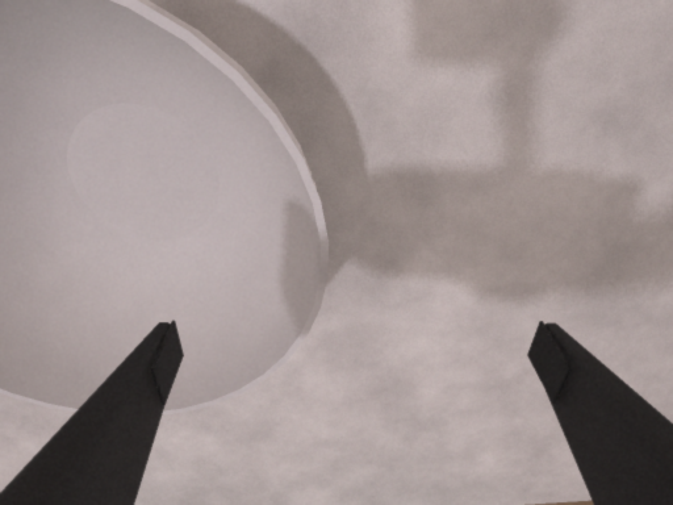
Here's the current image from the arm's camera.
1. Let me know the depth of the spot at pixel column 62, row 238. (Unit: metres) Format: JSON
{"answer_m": 0.228}
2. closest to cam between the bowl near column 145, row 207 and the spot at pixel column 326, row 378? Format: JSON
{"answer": "bowl near column 145, row 207"}
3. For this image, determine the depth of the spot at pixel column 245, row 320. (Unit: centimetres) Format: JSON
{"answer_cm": 22.5}
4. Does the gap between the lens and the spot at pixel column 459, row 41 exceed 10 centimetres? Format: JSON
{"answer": true}
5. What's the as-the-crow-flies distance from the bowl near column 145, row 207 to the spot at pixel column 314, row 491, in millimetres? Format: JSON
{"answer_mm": 313}
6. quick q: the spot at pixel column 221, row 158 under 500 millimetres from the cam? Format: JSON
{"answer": true}
